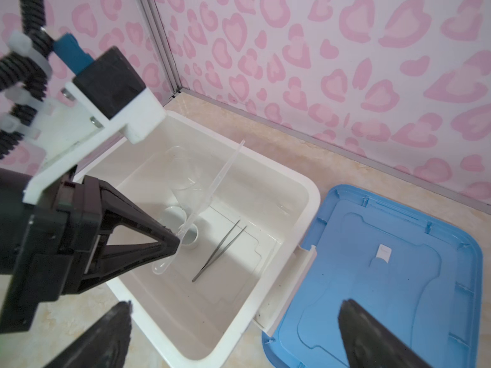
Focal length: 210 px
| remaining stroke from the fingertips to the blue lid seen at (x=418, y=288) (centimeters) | 16.9 |
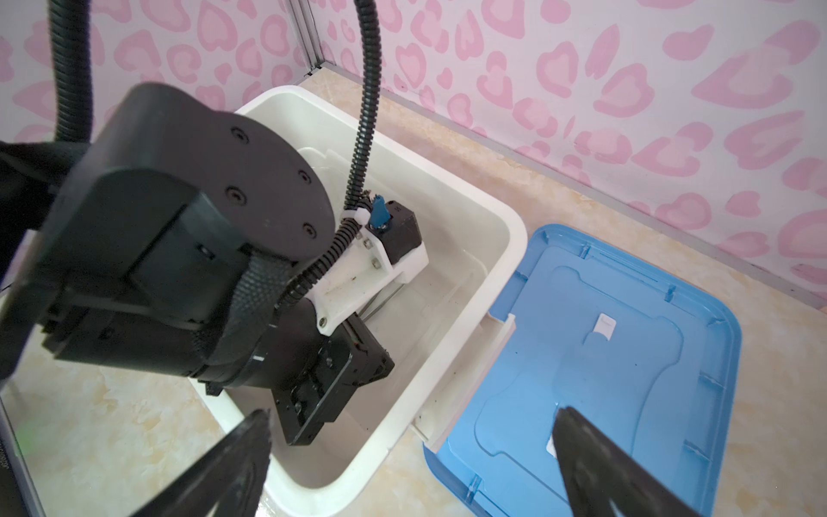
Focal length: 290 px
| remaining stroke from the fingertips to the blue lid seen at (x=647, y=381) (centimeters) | 16.3 |
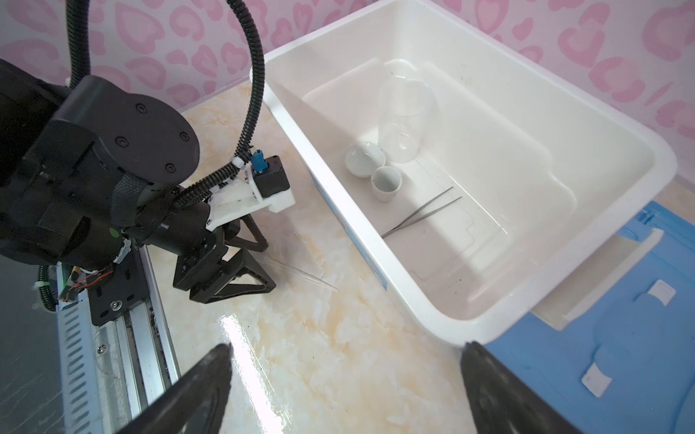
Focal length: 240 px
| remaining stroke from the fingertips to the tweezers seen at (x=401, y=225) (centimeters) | 25.1 |
